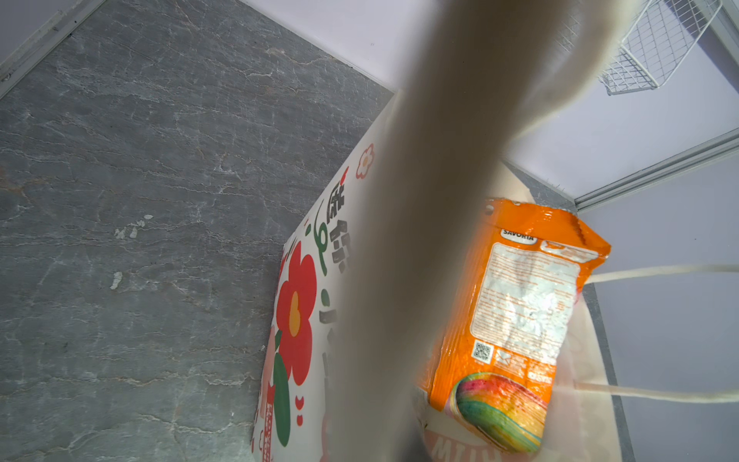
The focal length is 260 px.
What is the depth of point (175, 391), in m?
0.258
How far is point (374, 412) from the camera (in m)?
0.071
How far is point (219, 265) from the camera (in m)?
0.312
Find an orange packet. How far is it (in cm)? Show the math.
Location: (535, 255)
Edge pixels: (472, 431), (552, 208)
Size in pixels = √((552 - 472)² + (431 - 208)²) = 237 px
Real size ≈ 14.4 cm
Distance from the camera = focal length × real size / size in pixels = 260 × 14.4 / 237 = 15.8 cm
